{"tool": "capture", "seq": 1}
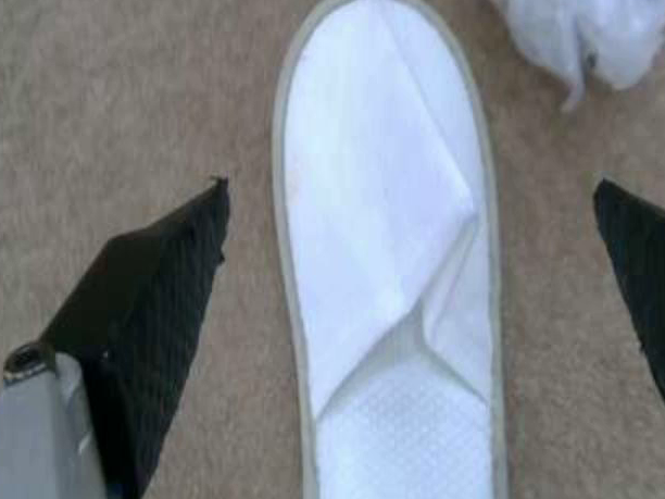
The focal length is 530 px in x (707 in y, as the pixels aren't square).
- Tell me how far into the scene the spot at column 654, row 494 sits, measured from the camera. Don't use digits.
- two hundred forty-three millimetres
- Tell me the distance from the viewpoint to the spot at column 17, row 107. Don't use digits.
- two hundred ninety millimetres
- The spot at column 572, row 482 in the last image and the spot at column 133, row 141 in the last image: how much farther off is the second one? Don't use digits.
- thirty-eight millimetres
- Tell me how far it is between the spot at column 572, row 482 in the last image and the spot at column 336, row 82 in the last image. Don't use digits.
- one hundred ninety millimetres
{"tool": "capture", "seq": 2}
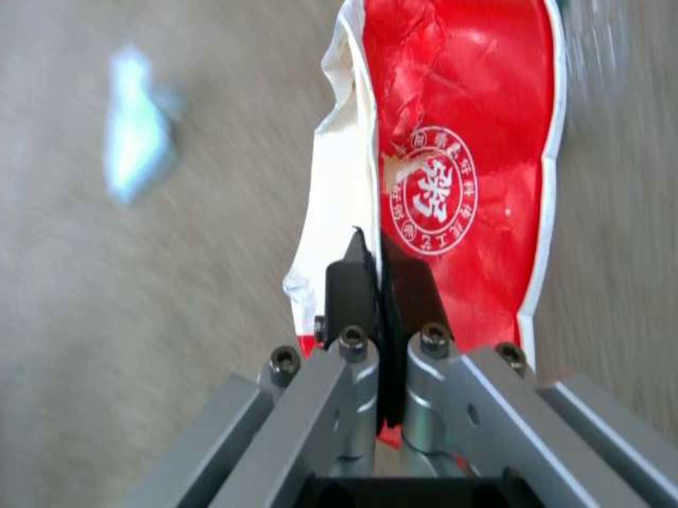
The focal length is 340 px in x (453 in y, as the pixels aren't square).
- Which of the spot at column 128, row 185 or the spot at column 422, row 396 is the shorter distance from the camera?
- the spot at column 422, row 396
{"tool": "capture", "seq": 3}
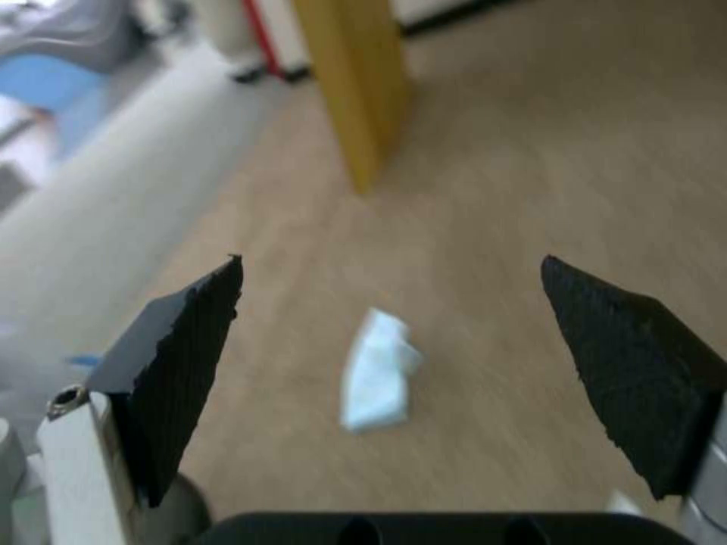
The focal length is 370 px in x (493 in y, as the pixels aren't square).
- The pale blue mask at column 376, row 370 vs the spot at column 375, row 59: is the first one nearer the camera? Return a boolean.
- true
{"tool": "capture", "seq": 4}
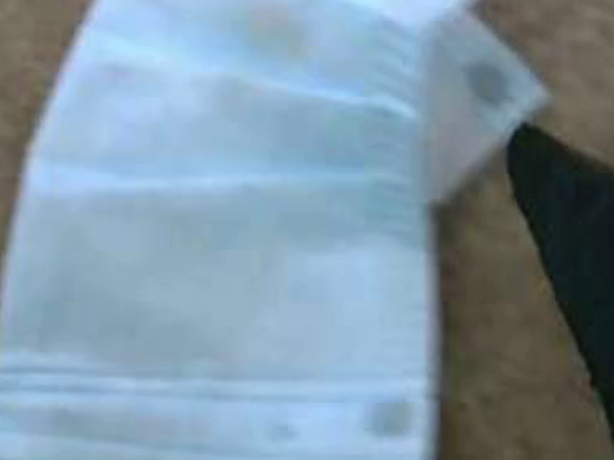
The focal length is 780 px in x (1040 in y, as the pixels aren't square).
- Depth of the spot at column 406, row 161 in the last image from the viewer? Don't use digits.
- one hundred forty-seven millimetres
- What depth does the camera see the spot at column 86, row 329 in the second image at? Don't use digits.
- three hundred thirty millimetres
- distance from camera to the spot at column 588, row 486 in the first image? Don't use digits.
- two hundred forty-five millimetres
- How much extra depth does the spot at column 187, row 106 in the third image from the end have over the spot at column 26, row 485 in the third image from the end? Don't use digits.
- eighty-three millimetres
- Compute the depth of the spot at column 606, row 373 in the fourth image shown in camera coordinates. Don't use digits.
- one hundred twelve millimetres
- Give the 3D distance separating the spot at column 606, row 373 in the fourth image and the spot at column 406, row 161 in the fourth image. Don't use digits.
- forty-seven millimetres
